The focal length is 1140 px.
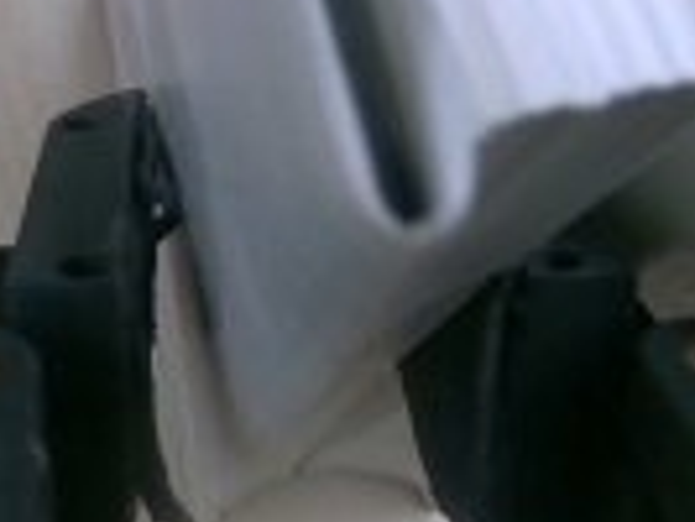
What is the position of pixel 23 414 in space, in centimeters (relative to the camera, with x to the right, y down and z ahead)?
(-1.9, 0.9, 6.6)

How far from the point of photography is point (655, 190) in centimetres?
8.4

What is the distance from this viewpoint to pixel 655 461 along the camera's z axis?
76 mm

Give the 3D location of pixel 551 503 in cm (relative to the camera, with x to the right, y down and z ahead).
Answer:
(1.4, 1.7, 8.7)

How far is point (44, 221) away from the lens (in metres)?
0.085

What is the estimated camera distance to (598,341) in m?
0.083

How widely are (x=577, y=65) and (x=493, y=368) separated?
0.032 meters

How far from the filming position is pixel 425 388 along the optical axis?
9.2 centimetres

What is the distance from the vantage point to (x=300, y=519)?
244 mm

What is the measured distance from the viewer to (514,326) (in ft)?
0.270

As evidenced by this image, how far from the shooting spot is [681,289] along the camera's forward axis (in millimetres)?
94

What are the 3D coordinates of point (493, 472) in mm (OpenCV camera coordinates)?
(10, 15, 86)

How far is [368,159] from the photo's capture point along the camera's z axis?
66 millimetres
